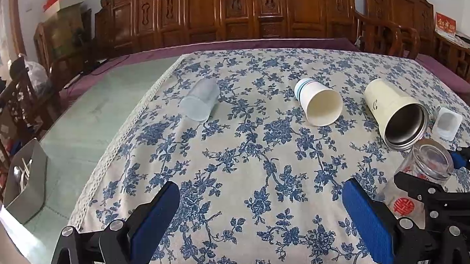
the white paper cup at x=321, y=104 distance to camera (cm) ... 33
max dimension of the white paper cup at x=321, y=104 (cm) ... 9
